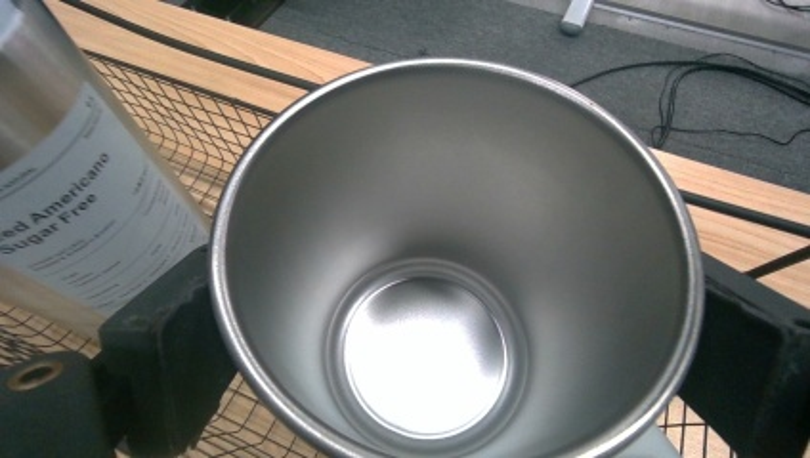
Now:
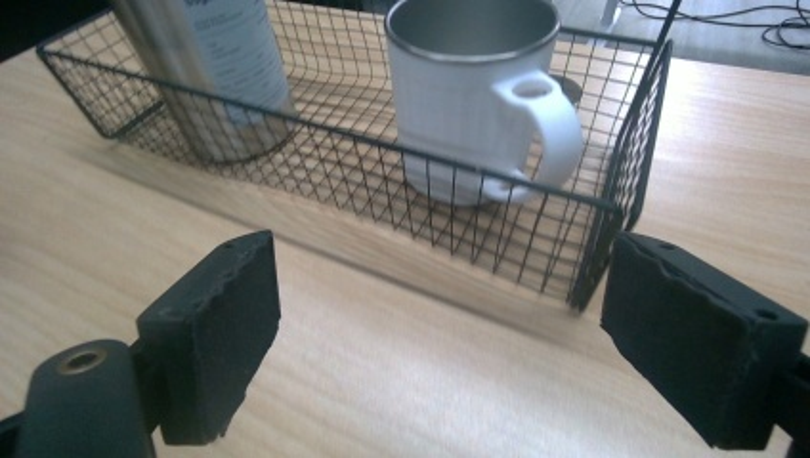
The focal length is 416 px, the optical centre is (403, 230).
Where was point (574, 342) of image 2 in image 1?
out of view
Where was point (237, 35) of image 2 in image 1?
[111, 250]
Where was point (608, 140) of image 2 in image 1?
hidden
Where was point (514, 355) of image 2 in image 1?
out of view
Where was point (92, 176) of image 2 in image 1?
out of view
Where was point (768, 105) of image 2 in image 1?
out of view
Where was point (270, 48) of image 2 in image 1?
[172, 227]
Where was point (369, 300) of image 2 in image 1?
out of view
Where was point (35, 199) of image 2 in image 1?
out of view
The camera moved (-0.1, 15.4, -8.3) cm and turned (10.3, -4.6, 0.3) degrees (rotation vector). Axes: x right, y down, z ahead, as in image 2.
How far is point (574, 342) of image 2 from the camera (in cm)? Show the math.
In image 1: out of view, so can't triangulate
Estimated depth ≈ 20.2 cm
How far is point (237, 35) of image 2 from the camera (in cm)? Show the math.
In image 1: (111, 250)
Lens distortion: small
With the camera's turn undone = (111, 250) rotated by (-10.3, 4.6, -0.3) degrees = (152, 325)
Disparity in y = 325 - 35 = 290 px
Pixels from centre = 325 - 230 = 95 px
Depth = (focal length · move down - pixels from centre · move ahead) / disparity = (416 · 15.4 - 95 · (-8.3)) / 290 = (6406.4 - (-788.5)) / 290 = 7194.9 / 290 = 24.8 cm
